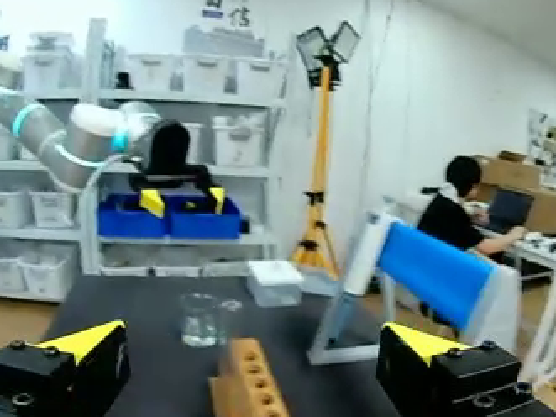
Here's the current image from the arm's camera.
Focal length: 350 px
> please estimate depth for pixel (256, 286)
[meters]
0.792
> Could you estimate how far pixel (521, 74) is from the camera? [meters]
3.290
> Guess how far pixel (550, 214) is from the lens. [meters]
2.643
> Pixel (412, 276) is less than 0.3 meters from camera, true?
no
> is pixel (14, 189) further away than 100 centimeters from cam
yes
